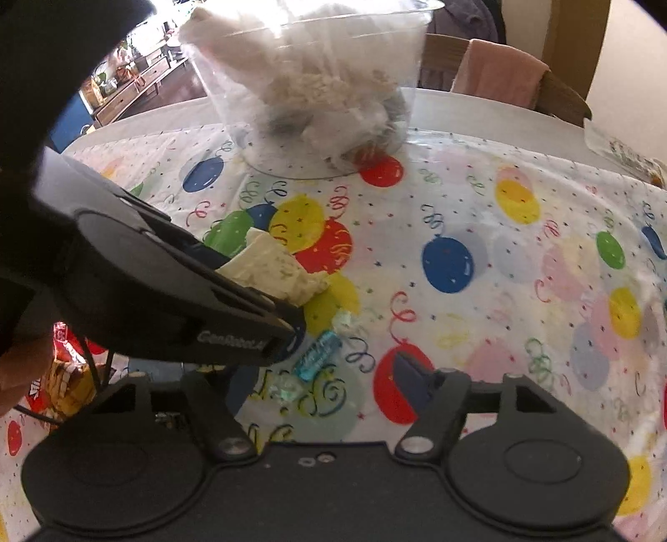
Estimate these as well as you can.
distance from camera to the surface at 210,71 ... 18.4 centimeters
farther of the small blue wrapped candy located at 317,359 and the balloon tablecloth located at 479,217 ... the balloon tablecloth
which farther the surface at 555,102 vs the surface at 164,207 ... the surface at 555,102
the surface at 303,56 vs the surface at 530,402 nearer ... the surface at 530,402
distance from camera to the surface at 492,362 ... 16.8 centimeters
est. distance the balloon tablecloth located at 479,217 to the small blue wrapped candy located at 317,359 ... 16.6 centimeters
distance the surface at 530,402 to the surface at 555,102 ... 56.2 centimeters
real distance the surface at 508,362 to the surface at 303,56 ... 23.9 centimeters
